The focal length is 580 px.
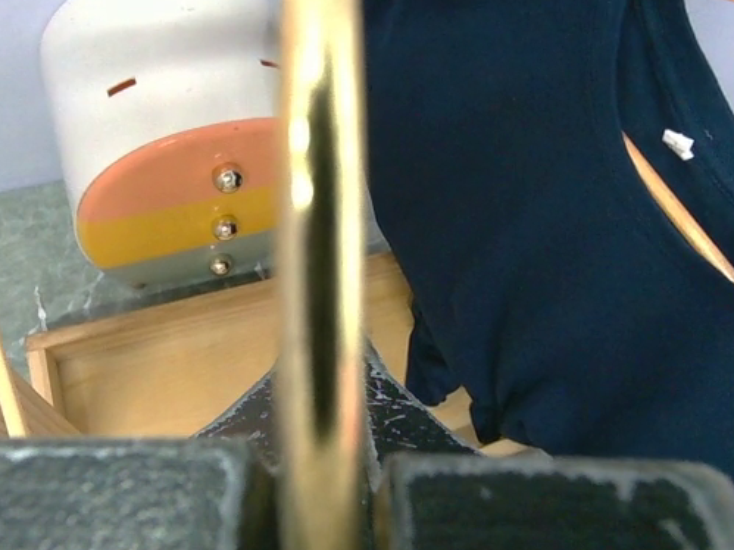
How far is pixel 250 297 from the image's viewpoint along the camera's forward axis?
0.578m

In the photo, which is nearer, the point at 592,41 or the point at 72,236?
the point at 592,41

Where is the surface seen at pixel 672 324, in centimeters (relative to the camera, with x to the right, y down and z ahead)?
(18.0, 2.9, 34.7)

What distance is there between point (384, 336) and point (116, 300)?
0.927 feet

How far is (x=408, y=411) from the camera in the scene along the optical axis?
9.3 centimetres

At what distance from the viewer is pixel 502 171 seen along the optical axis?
0.381 meters

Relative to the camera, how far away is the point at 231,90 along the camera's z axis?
0.410 m

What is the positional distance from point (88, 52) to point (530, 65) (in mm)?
319

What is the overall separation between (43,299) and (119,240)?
168 millimetres

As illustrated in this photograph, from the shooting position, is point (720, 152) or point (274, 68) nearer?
point (720, 152)

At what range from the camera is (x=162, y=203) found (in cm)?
43.4

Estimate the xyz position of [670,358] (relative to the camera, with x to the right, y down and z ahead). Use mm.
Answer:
(185, 51, 359)

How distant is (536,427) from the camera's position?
508 millimetres

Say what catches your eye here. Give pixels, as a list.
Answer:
- bare yellow hanger (319, 199)

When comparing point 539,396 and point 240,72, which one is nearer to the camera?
point 240,72

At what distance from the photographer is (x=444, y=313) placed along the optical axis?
20.62 inches

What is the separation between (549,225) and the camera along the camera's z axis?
37.6 cm

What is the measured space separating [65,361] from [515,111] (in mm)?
453
